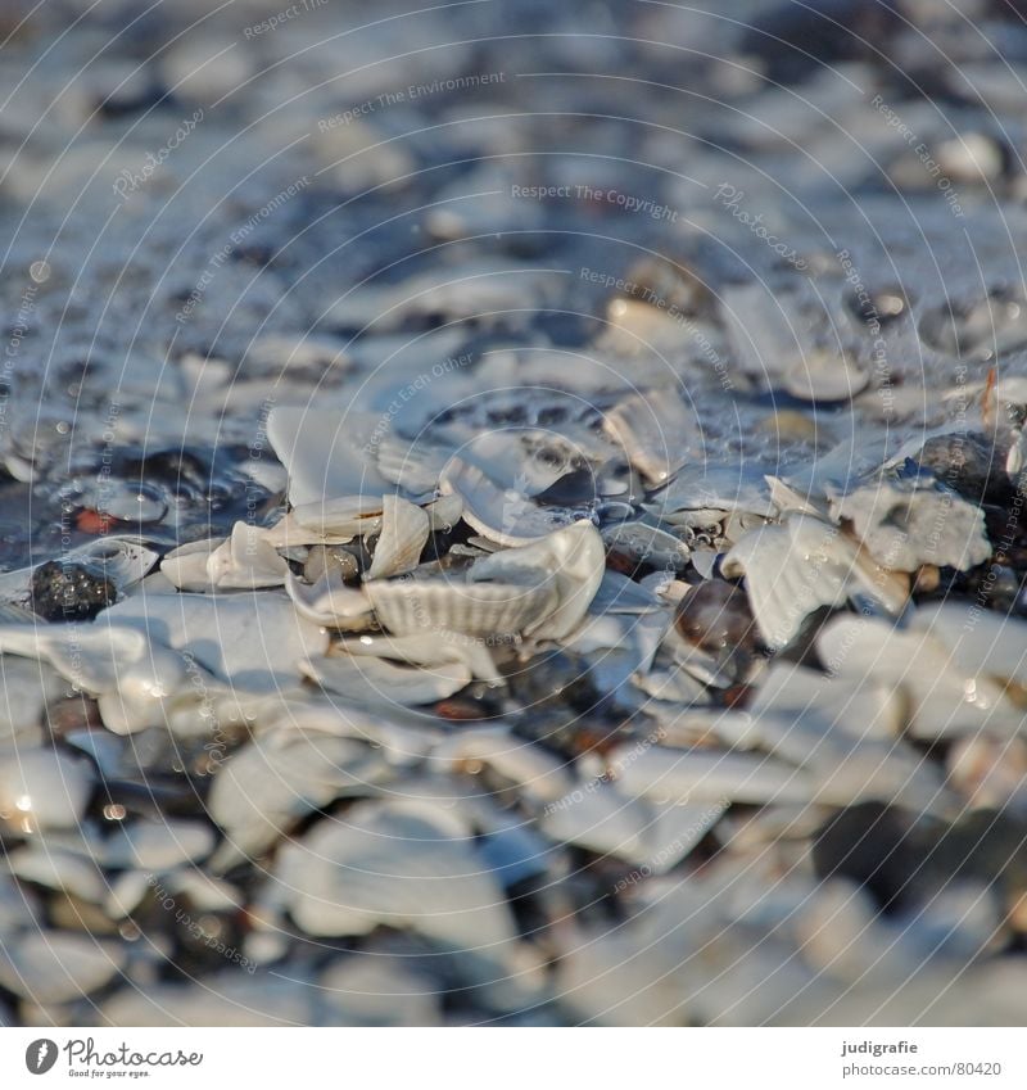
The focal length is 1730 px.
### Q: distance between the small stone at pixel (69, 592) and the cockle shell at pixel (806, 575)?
95 millimetres

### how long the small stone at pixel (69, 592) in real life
11 millimetres

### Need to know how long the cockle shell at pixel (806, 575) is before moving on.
24 millimetres

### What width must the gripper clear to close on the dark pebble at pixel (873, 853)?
13 millimetres

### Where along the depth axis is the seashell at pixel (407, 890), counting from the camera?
196 millimetres

